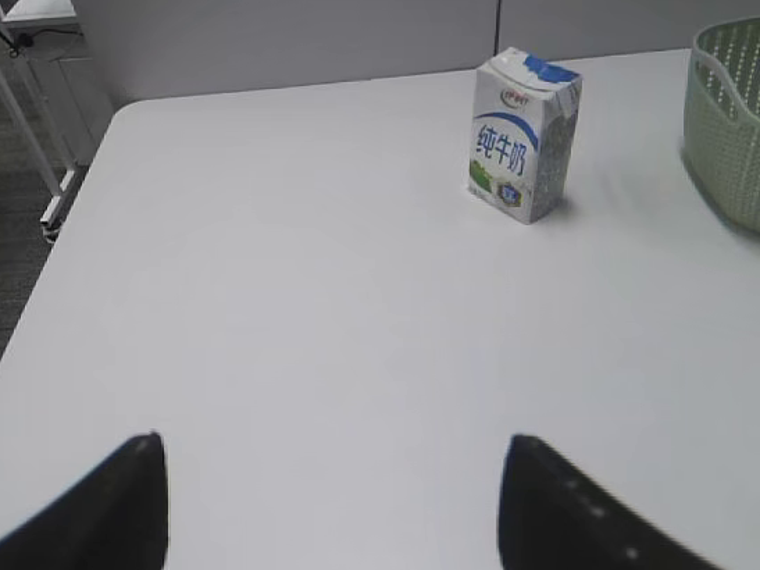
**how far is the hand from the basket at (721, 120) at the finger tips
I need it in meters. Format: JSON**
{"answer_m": 0.434}

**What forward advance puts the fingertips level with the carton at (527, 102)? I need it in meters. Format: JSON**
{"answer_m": 0.343}

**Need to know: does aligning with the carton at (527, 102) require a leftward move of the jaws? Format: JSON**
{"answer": false}

